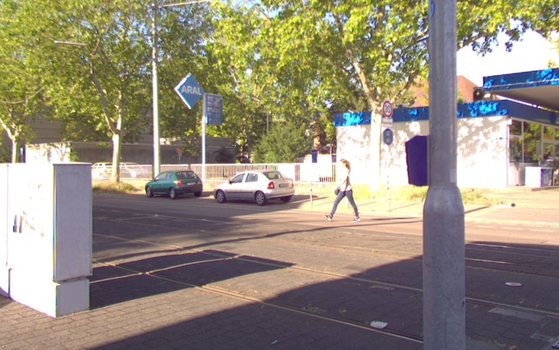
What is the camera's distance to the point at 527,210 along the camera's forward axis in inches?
631

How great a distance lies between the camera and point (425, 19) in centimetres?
186

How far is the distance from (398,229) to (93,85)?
28915 millimetres

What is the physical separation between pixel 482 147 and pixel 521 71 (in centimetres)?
361

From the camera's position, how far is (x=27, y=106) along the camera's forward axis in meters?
43.5

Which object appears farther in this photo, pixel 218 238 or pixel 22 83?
pixel 22 83

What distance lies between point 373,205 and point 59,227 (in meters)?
15.6

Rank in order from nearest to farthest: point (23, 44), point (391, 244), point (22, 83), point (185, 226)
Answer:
point (391, 244)
point (185, 226)
point (23, 44)
point (22, 83)

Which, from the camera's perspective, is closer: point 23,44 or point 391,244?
point 391,244

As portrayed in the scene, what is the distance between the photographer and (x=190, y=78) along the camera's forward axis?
30.9m

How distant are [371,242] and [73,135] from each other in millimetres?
69439

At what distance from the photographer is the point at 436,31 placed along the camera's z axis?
5.95 ft

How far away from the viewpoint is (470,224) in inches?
525

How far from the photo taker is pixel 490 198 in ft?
61.3

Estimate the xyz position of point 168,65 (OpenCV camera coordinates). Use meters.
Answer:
(-7.14, -6.95, 33.49)

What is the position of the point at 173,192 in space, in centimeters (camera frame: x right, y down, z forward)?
(-525, 86, 2598)

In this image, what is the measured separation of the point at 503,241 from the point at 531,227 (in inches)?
168

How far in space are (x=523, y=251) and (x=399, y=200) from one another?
1202 centimetres

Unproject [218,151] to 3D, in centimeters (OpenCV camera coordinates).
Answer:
(-675, -252, 5787)

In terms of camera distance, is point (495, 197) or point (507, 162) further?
point (507, 162)

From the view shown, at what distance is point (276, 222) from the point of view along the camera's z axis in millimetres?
12794

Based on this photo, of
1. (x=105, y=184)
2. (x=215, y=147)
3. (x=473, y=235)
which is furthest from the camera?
(x=215, y=147)

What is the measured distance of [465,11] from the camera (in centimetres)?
187
